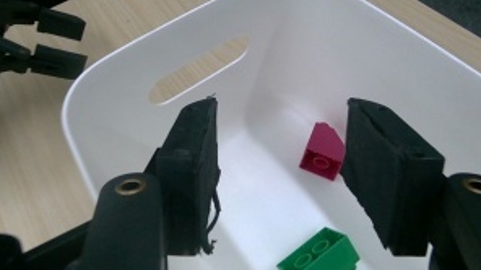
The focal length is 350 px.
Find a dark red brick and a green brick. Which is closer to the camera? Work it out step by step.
Dark red brick: at (322, 150), depth ≈ 27.8 cm
Green brick: at (319, 259), depth ≈ 23.7 cm
Compare the depths: 23.7 < 27.8
Closer to the camera: green brick
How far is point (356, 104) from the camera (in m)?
0.094
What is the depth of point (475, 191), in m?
0.066
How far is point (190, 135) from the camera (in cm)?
8.0
